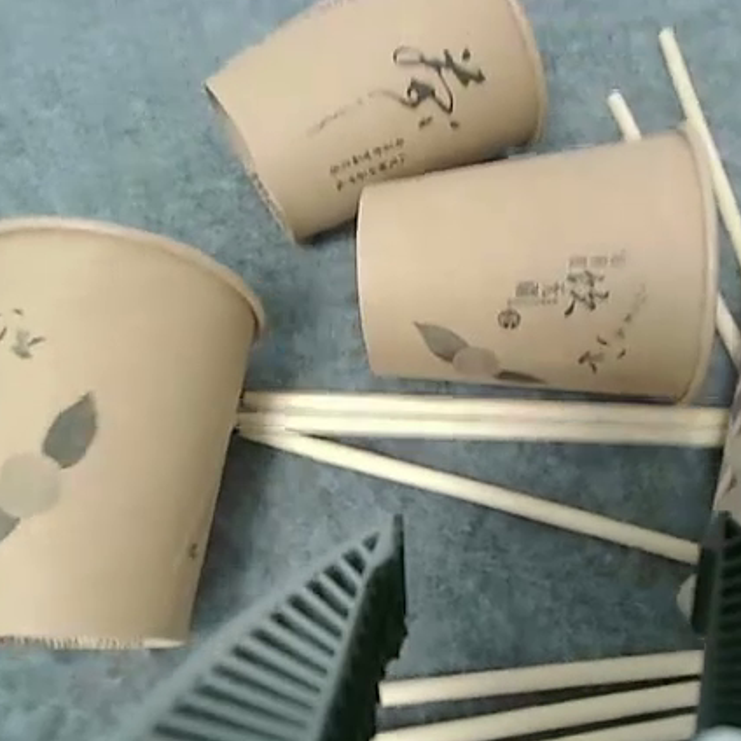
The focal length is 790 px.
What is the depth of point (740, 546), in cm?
11.6
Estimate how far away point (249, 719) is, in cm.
8.5
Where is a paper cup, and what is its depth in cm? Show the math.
Location: (81, 434)
Edges: (80, 645), (109, 225)
Span in pixels = sqrt((109 - 80)^2 + (645 - 225)^2) = 421 px
Physical span: about 7.9 cm
Distance from the camera = focal length * physical span / span in pixels = 790 * 7.9 / 421 = 14.8 cm
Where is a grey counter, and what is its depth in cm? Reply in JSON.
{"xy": [81, 84], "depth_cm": 23.1}
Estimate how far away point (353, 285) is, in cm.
21.1
